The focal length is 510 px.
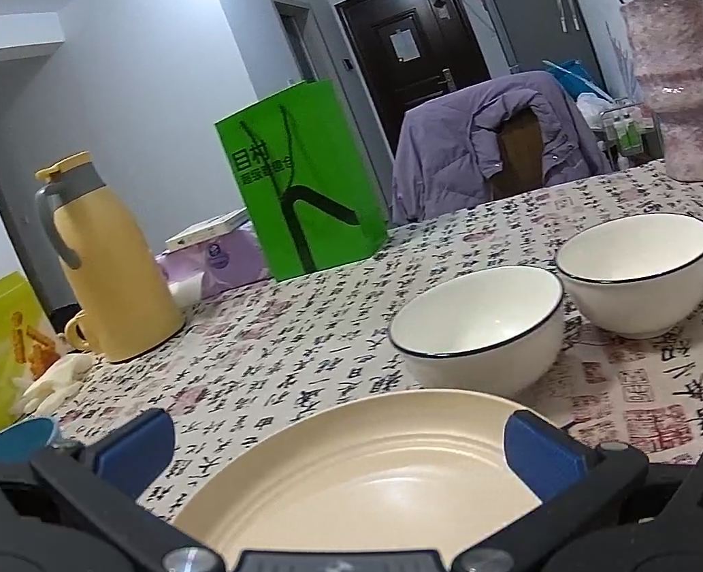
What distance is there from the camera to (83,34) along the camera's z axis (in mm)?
3038

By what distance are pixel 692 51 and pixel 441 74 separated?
15.121 ft

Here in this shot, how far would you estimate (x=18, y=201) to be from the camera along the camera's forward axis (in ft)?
12.423

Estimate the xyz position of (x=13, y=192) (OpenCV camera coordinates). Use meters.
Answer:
(-3.031, -0.858, 3.771)

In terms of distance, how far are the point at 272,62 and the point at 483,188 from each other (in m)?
2.468

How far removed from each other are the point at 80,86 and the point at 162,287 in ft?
11.039

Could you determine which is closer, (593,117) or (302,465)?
(302,465)

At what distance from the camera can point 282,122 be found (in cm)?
70.7

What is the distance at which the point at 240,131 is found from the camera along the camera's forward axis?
2.402ft

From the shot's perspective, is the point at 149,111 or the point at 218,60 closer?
the point at 218,60

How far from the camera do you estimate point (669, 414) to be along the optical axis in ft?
0.755

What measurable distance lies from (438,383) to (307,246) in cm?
50.9

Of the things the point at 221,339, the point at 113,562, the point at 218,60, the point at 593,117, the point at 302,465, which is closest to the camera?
the point at 113,562

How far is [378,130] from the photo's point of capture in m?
4.955

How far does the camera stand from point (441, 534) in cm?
22.0

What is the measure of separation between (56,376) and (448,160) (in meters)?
1.069

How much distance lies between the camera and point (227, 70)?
2.881 metres

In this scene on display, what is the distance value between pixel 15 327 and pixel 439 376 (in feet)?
2.338

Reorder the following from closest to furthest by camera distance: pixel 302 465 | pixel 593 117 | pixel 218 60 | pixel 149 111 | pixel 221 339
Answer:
1. pixel 302 465
2. pixel 221 339
3. pixel 593 117
4. pixel 218 60
5. pixel 149 111

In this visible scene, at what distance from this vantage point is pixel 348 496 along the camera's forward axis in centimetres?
25.5

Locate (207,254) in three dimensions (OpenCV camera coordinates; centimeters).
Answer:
(-25.1, -5.6, 85.7)

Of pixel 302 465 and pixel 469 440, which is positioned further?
pixel 302 465

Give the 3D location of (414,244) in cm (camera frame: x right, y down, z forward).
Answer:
(9.2, -6.1, 72.9)
